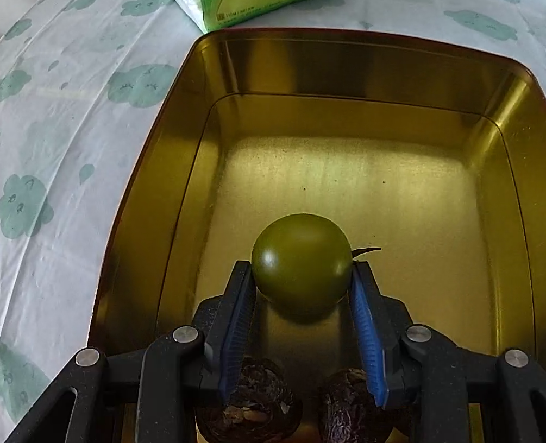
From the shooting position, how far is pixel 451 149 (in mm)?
161

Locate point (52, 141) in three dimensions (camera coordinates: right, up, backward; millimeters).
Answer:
(-156, 51, -193)

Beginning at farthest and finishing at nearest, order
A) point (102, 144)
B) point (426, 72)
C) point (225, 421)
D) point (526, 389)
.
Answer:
point (102, 144) > point (426, 72) > point (225, 421) > point (526, 389)

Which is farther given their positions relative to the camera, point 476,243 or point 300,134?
point 300,134

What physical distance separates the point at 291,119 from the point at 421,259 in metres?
0.100

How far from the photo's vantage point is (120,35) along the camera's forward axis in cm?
23.8

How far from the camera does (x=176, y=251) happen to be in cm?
15.1

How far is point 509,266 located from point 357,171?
9.2cm

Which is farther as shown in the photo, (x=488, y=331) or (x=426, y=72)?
(x=426, y=72)

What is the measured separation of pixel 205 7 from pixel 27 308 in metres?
0.225

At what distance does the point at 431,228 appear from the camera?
14.6 centimetres

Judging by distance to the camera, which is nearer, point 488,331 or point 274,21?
point 488,331

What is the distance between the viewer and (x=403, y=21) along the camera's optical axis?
213mm

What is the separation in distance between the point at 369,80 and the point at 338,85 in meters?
0.018

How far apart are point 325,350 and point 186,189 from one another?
0.099 m

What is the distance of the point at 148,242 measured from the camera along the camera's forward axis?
0.416 ft

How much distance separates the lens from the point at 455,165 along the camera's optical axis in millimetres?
157

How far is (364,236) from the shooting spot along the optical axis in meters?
0.148

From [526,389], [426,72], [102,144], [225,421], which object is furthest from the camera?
[102,144]

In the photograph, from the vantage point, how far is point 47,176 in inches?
7.14

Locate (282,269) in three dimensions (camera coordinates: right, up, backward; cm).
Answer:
(0.3, -1.5, -10.8)

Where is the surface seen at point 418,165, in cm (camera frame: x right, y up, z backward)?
(7.4, 2.8, -15.9)

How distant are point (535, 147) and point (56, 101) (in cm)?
31.9
